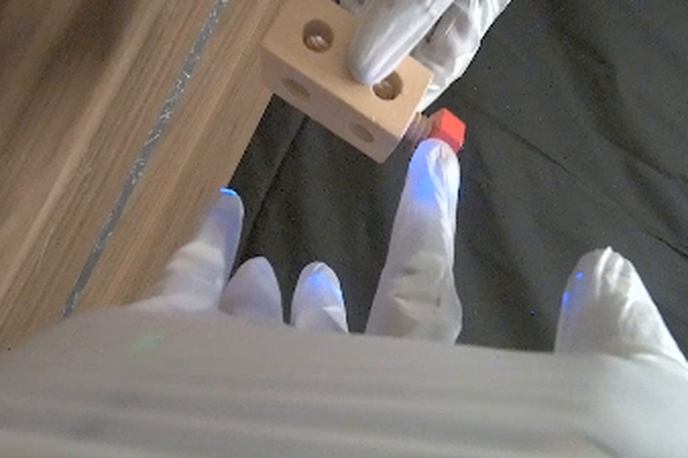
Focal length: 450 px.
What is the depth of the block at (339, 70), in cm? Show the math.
True size ≈ 5.8 cm
Edge pixels: (271, 25), (412, 119)
Size in the image = √((412 − 271)² + (119 − 25)²) = 169 px
Depth = focal length × true size ÷ size in the image = 450 × 5.8 ÷ 169 = 15.4 cm
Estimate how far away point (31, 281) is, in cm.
30.3
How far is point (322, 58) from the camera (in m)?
0.16
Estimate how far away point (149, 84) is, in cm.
33.2
